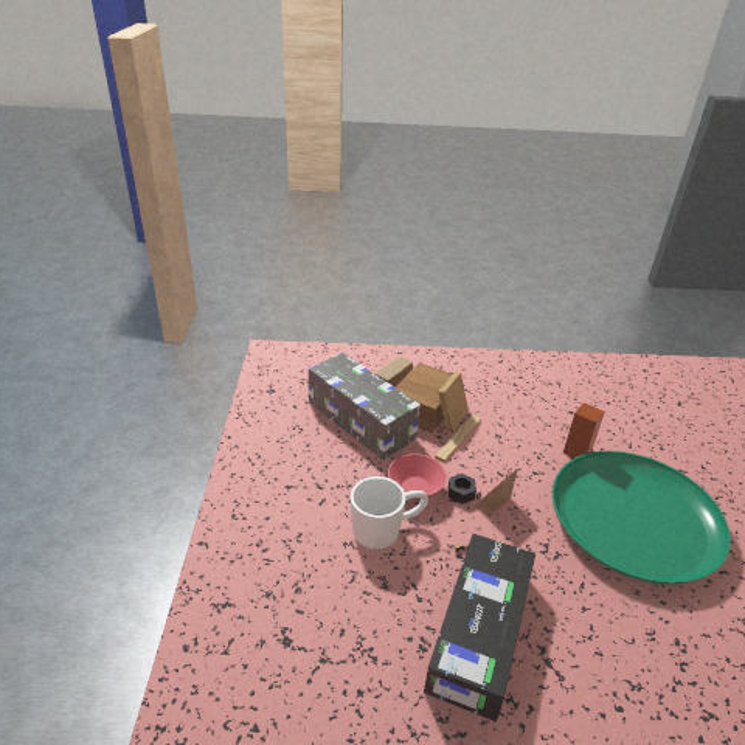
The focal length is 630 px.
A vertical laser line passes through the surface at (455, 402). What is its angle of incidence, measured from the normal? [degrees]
72 degrees
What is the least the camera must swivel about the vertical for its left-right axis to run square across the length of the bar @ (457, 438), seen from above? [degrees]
33 degrees
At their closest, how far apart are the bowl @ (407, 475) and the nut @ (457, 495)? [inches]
0.5 in
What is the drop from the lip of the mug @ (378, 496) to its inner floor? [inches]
2.6 in
